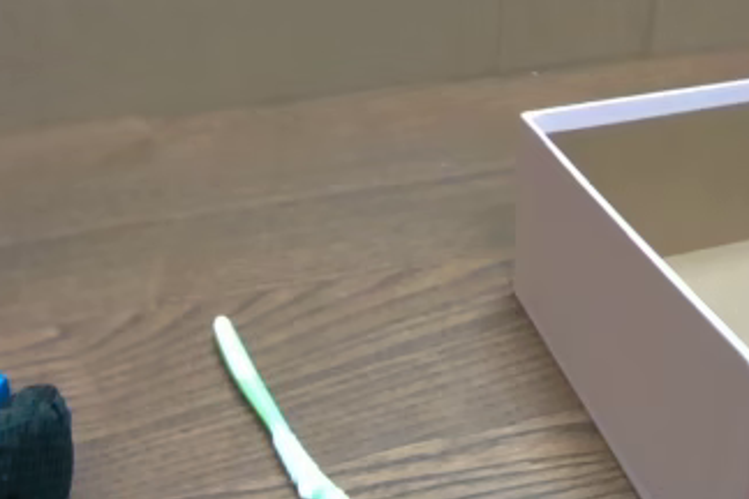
teleop check: sideways distance from claw to the green toothbrush at x=320, y=490 in centimetres? Return JSON. Use signs: + is left.
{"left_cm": 4.6}
In the tool frame, what's the up-or-down component of the offset to the green toothbrush at x=320, y=490 from the tool axis in centimetres? Return JSON. Use signs: + is down.
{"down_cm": 15.9}
How far forward is the green toothbrush at x=320, y=490, measured from the fingertips along where the gripper points in centimetres? Return JSON.
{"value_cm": 12.4}
